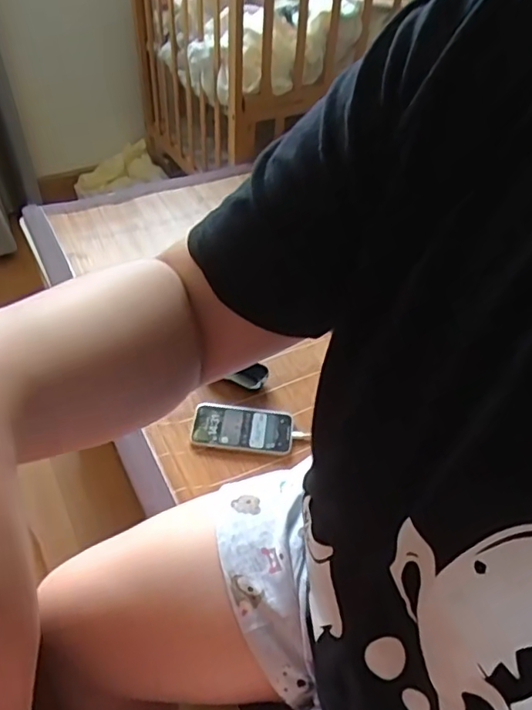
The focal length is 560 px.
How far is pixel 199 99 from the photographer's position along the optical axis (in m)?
1.736

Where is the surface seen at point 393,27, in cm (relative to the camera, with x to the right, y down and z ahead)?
(6.6, -17.0, 29.0)

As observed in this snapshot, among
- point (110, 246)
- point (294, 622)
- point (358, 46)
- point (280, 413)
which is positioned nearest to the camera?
point (294, 622)

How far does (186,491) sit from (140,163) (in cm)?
179.4

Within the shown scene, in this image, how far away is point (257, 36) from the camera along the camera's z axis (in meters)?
1.544

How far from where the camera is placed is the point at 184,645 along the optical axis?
0.529 meters

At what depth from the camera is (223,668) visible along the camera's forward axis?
53.0 cm

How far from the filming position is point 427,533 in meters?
0.275

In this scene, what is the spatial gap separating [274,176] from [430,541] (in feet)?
0.697

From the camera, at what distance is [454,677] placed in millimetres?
261

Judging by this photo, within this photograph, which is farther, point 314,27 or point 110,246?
point 314,27

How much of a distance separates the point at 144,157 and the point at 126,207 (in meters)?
1.034

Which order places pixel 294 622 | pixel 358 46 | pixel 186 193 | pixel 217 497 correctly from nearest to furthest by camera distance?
pixel 294 622 < pixel 217 497 < pixel 186 193 < pixel 358 46

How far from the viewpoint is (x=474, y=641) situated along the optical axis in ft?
0.824

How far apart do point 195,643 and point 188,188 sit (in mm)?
1043

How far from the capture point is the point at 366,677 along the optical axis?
1.150ft

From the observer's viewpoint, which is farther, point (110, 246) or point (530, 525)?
point (110, 246)

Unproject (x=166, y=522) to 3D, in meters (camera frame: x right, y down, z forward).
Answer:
(-0.107, 0.179, 0.598)

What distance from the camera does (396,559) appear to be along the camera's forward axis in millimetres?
290

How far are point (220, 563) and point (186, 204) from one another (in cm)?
92.6

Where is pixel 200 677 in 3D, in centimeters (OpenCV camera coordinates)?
(-6.2, 30.4, 52.9)

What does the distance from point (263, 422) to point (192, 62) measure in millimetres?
1263
